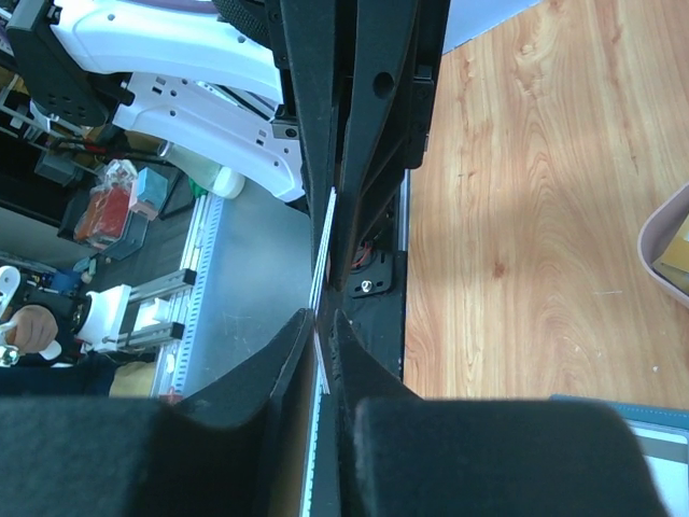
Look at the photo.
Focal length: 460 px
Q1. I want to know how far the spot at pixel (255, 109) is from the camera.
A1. about 46.4 cm

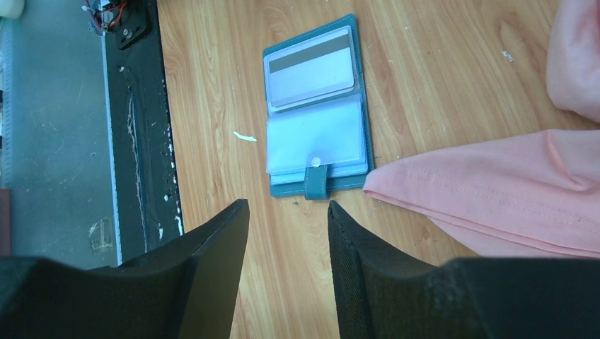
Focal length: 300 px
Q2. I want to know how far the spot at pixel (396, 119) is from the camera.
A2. about 25.4 cm

